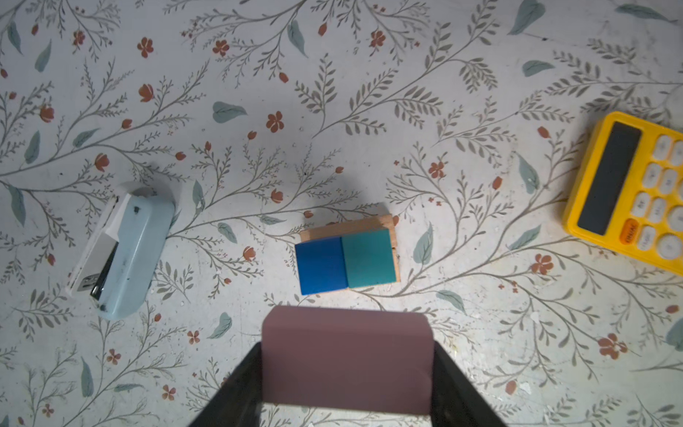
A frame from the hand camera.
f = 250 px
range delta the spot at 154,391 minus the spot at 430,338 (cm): 14.4
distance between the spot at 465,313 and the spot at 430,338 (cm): 13.7
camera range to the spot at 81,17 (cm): 24.0
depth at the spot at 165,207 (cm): 21.4
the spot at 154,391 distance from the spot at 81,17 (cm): 33.7
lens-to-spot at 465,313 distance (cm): 19.7
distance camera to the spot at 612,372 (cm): 18.4
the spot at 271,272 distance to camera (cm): 21.6
